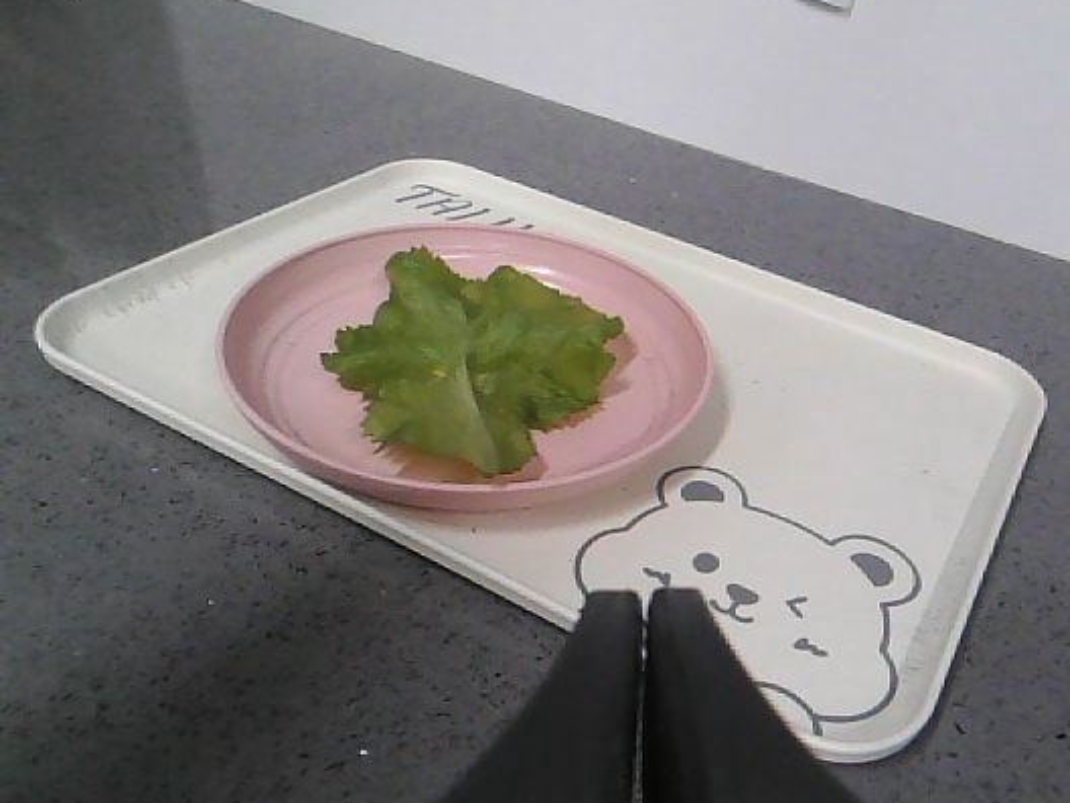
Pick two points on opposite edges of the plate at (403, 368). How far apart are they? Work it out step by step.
Actual size ≈ 19.4 cm
Endpoints: (221, 368), (712, 368)
Apparent size = 712 - 221 = 491 px
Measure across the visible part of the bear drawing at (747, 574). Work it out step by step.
Actual size ≈ 10.6 cm
Endpoints: (647, 511), (895, 669)
Apparent size = √((895 - 647)² + (669 - 511)²) = 294 px
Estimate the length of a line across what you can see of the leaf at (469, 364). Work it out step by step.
Actual size ≈ 9.8 cm
Endpoints: (374, 323), (576, 412)
Apparent size = √((576 - 374)² + (412 - 323)²) = 221 px
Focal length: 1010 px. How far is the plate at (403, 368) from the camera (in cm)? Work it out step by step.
Depth = focal length × actual size / apparent size = 1010 × 19.4 / 491 = 39.9 cm
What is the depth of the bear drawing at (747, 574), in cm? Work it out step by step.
Depth = focal length × actual size / apparent size = 1010 × 10.6 / 294 = 36.4 cm
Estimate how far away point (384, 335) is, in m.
0.421
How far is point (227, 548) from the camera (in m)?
0.338
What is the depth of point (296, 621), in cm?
31.8
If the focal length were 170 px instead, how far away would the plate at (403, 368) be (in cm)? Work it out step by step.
Depth = focal length × actual size / apparent size = 170 × 19.4 / 491 = 6.7 cm
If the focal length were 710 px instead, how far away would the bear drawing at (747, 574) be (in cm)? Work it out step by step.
Depth = focal length × actual size / apparent size = 710 × 10.6 / 294 = 25.6 cm
